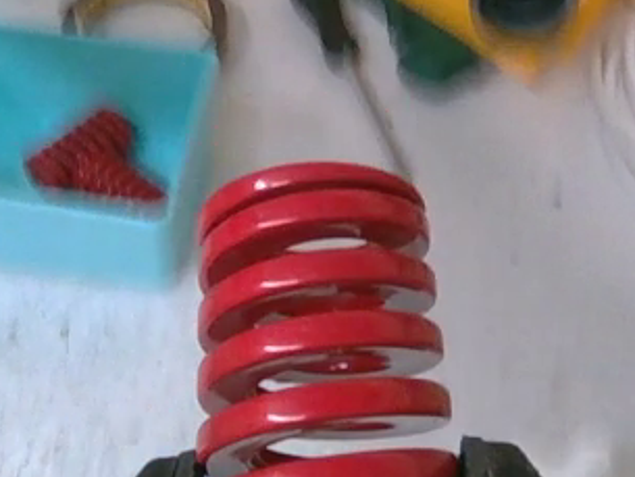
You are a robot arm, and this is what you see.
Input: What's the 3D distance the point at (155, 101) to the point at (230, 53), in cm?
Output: 8.7 centimetres
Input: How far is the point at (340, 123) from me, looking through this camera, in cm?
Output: 46.4 centimetres
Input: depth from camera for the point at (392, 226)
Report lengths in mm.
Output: 107 millimetres
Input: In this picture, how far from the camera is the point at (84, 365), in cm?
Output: 37.2 centimetres
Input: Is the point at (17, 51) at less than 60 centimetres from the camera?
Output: Yep
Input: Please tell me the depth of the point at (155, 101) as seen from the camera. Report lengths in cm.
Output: 42.2 centimetres
